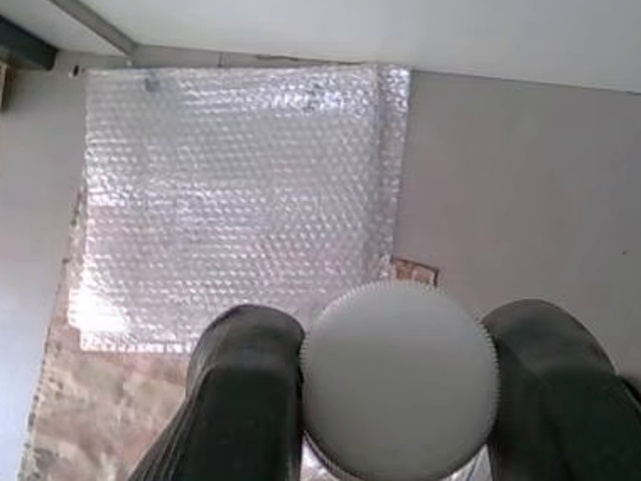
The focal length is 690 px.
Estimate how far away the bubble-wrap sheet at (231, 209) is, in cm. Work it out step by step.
Real span: about 32.1 cm
Opposite edges: (85, 209), (395, 209)
Apparent span = 395 - 85 = 310 px
Depth = focal length * real span / apparent span = 690 * 32.1 / 310 = 71.4 cm
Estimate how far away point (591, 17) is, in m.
0.47
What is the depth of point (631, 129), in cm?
62.4
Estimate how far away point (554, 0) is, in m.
0.45
